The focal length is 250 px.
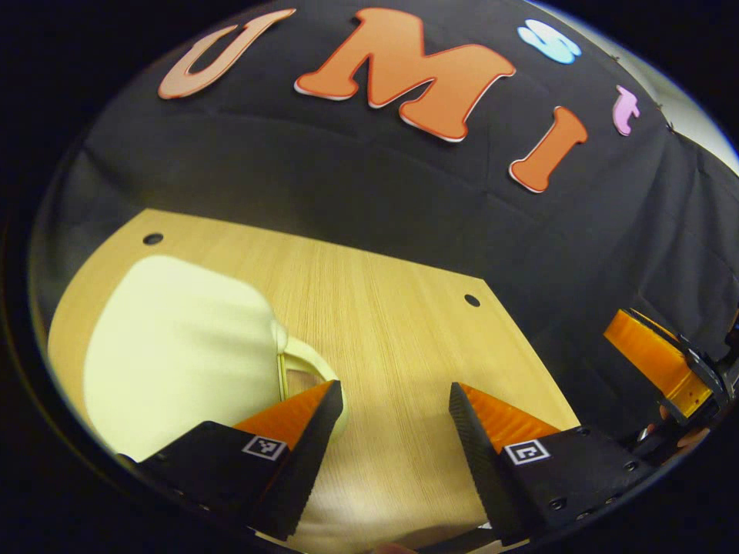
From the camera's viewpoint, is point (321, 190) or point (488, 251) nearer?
point (321, 190)

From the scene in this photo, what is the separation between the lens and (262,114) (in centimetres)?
33.4

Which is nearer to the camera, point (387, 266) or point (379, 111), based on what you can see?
point (379, 111)

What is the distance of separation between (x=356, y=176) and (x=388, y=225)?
0.168m

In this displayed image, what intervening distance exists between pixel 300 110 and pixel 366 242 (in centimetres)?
40.8

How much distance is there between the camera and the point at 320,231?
0.598 metres

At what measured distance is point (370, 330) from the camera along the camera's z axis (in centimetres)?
44.9

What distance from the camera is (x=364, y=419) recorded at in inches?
11.49

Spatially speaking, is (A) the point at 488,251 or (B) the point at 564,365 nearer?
(B) the point at 564,365

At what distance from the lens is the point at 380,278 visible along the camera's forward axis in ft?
1.955

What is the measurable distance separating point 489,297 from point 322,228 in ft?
1.829

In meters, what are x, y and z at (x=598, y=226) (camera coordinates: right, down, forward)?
(0.854, -0.226, 0.596)

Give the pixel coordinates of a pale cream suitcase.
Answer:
[178,346]

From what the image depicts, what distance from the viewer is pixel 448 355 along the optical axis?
0.451 meters

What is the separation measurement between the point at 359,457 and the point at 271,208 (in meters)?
0.578

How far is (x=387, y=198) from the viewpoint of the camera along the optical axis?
0.530 metres

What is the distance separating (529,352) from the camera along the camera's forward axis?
1.761 feet

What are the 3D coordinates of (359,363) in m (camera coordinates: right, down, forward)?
(-0.019, 0.161, 0.378)

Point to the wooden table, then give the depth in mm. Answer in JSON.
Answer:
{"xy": [386, 308], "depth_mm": 515}
